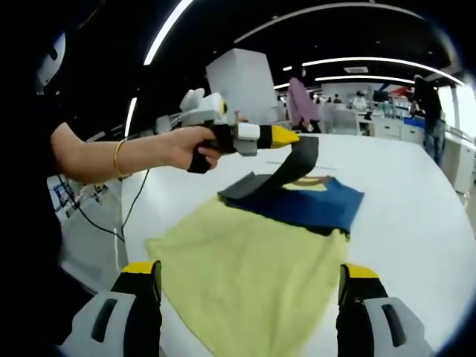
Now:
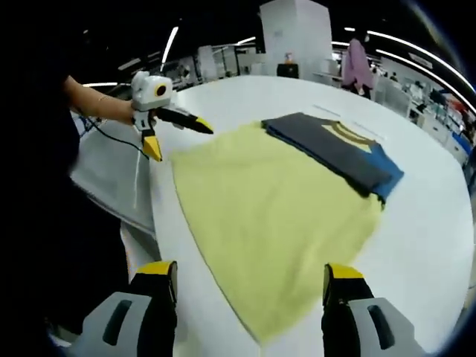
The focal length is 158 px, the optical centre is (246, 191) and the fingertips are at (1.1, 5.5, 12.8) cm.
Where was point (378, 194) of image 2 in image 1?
[339, 227]
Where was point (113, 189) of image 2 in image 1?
[98, 275]
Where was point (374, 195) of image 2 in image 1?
[336, 230]
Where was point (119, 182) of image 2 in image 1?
[102, 268]
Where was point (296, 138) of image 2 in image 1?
[252, 203]
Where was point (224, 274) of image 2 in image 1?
[212, 341]
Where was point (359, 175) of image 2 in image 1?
[318, 217]
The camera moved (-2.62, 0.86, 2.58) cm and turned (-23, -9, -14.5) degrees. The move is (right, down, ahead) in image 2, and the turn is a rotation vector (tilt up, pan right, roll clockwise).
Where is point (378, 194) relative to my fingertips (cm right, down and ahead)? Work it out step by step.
Same point in image 1: (339, 227)
Lens distortion: too large to triangulate
Depth ≈ 17.8 cm
Right of the camera ≈ 19.9 cm
Down from the camera ≈ 0.4 cm
From the fingertips = (right, down, depth) - fingertips = (19.9, 0.4, 17.8) - (1.1, 5.5, 12.8) = (18.8, -5.1, 5.0) cm
Between the fingers? no
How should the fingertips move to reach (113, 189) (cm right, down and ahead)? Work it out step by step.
Same point in image 1: (98, 275)
Lens distortion: too large to triangulate
Depth ≈ 19.0 cm
Right of the camera ≈ -21.7 cm
Down from the camera ≈ -0.4 cm
From the fingertips = (right, down, depth) - fingertips = (-21.7, -0.4, 19.0) - (1.1, 5.5, 12.8) = (-22.8, -5.9, 6.2) cm
Between the fingers? no
